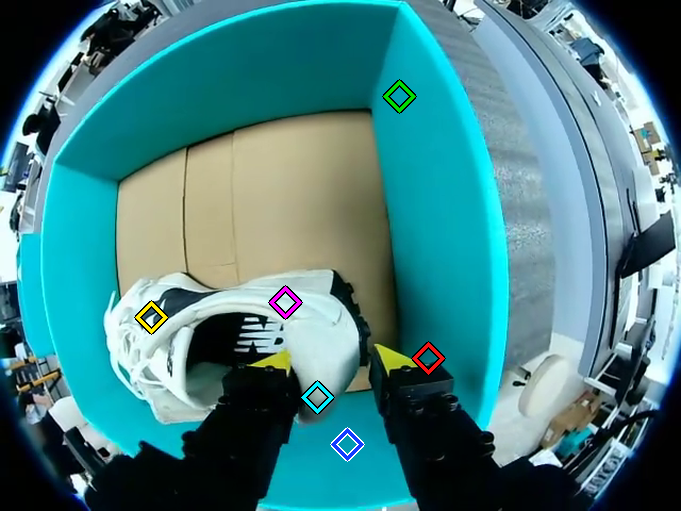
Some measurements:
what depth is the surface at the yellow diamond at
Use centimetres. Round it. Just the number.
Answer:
12
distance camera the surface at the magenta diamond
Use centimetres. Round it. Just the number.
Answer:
11
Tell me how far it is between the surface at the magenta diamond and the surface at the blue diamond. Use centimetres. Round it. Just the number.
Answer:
12
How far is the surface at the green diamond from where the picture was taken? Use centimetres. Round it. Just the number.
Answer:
12
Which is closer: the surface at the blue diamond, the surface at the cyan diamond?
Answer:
surface at the cyan diamond
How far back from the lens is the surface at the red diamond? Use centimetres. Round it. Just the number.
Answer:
13
